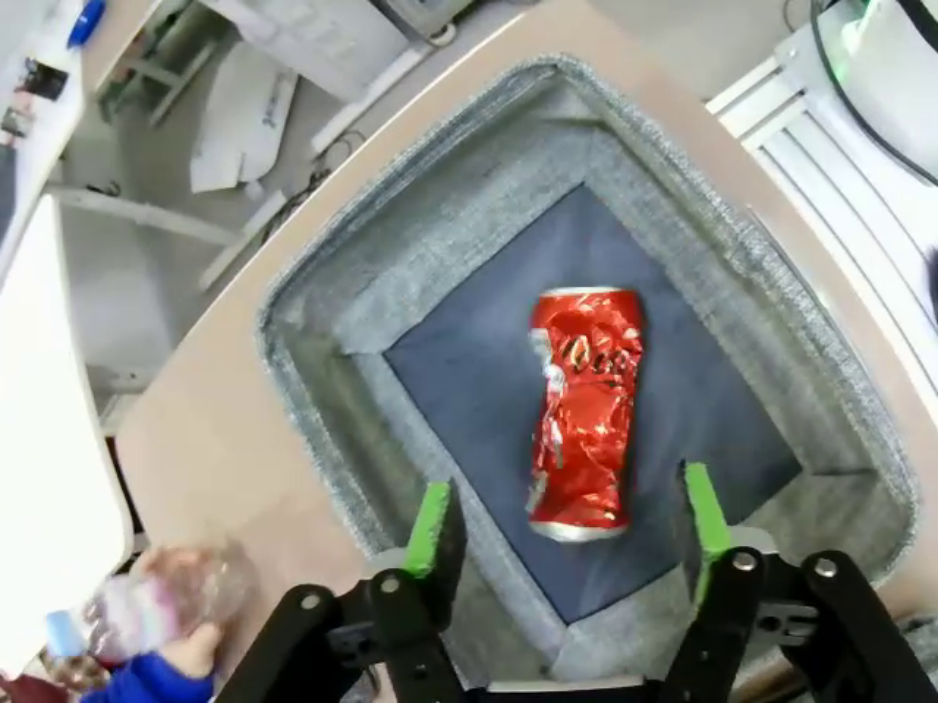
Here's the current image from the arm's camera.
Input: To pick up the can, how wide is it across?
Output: 4.6 centimetres.
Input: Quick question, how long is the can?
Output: 11.9 centimetres.
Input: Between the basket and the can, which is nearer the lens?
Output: The can.
